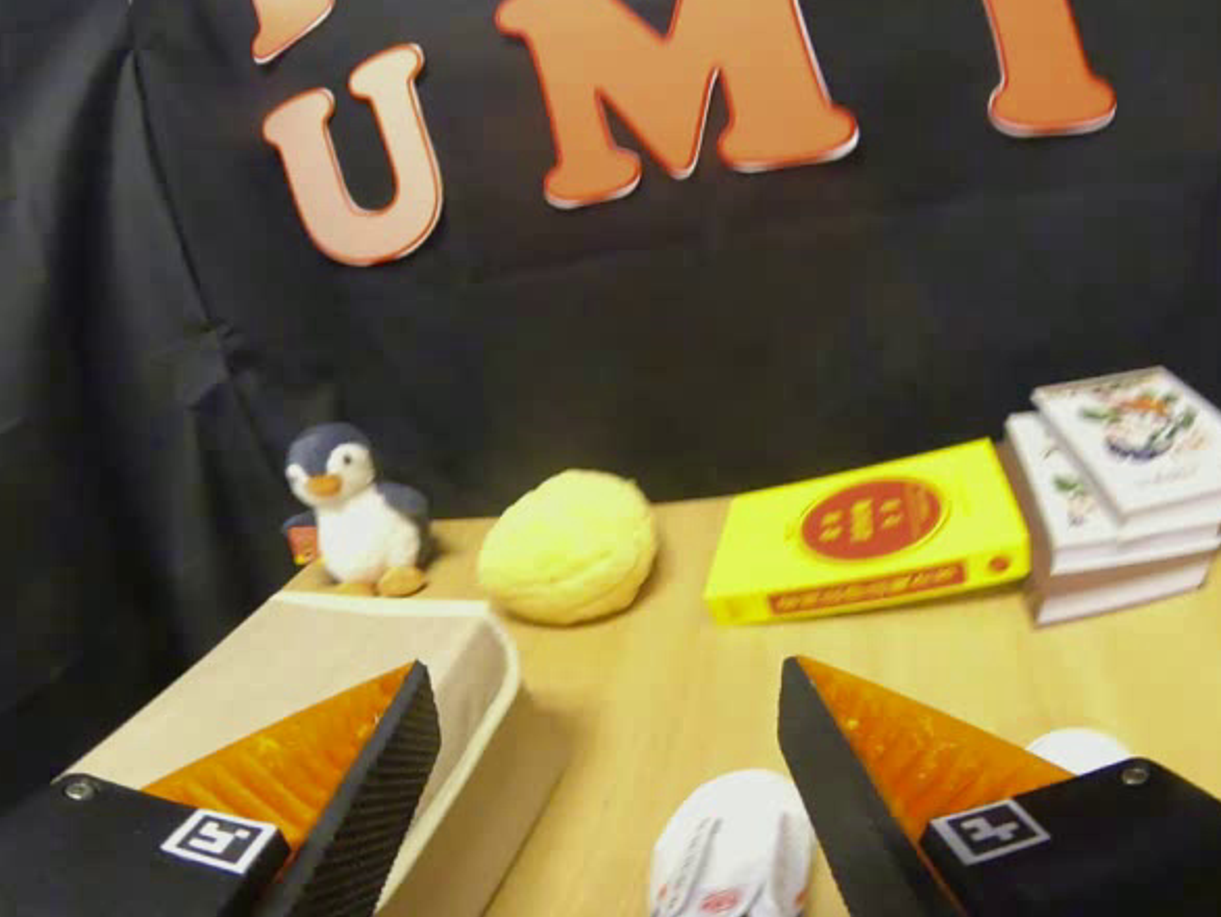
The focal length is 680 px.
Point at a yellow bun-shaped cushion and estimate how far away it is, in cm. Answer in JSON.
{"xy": [569, 551], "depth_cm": 56.2}
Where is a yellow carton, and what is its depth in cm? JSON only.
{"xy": [903, 530], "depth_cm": 50.8}
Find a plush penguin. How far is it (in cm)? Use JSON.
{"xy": [376, 536], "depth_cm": 70.9}
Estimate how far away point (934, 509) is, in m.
0.514
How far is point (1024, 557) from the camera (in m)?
0.432
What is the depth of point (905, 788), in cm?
8.6
